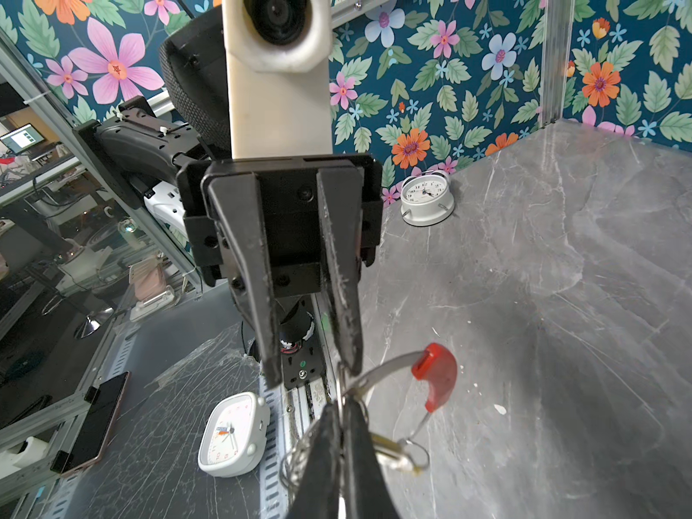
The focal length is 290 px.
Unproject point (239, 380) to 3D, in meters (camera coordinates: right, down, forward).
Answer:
(-0.186, 0.197, 0.511)

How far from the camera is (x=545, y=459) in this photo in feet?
1.033

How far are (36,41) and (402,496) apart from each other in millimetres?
841

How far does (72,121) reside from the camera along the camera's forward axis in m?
0.529

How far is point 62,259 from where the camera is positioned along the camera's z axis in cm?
101.3

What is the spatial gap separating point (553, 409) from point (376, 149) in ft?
1.959

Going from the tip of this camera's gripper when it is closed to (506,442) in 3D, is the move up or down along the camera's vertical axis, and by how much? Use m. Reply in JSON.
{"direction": "down", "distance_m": 0.144}

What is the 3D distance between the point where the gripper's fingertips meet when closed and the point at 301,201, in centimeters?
8.8

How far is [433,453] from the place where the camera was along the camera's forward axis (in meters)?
0.352

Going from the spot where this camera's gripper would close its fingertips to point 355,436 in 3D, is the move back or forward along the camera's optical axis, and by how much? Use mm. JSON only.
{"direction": "back", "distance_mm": 21}

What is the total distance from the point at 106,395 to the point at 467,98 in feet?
3.347

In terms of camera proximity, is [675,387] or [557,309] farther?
[557,309]

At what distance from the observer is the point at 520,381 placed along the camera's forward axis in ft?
1.217

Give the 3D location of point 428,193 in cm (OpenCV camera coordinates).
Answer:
(17.7, -13.4, 62.6)

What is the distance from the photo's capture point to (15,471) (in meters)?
0.544

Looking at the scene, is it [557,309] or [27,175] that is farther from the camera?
[27,175]

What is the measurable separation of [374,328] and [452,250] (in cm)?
20.6

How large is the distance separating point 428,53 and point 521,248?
17.73 inches

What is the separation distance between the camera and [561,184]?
0.576m

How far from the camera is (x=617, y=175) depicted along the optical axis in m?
0.542

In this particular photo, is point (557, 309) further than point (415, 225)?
No

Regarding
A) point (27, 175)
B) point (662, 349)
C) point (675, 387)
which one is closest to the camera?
point (675, 387)

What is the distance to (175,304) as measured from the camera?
74.6cm

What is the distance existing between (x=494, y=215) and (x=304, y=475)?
61.3 centimetres

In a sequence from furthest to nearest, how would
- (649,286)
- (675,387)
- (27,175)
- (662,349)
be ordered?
(27,175) > (649,286) > (662,349) > (675,387)

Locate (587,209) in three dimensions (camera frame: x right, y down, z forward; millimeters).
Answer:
(419, -82, 513)

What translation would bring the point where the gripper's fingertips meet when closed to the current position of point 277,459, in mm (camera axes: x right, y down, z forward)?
(-90, 205, 305)
